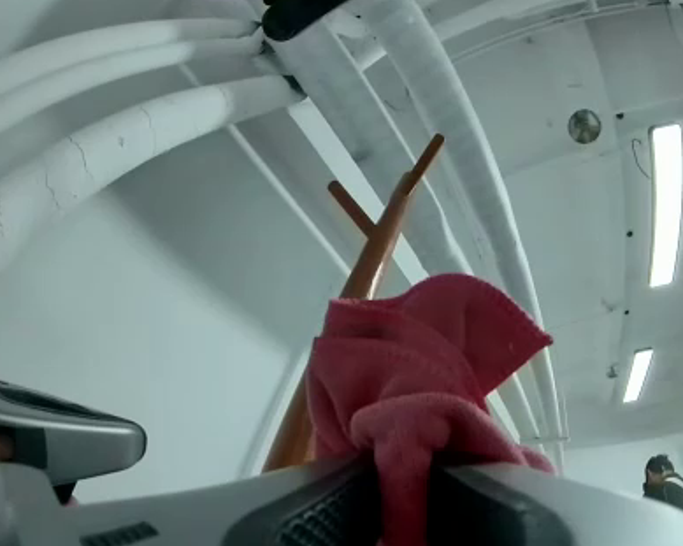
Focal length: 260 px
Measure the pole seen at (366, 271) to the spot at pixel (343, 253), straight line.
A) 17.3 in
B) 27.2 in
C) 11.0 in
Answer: B
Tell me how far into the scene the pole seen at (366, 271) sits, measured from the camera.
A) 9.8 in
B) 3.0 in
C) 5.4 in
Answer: A
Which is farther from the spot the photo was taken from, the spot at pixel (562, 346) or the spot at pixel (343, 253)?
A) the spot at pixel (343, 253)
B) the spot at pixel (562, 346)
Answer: B
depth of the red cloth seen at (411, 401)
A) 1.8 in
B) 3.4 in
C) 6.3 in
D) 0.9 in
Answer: B
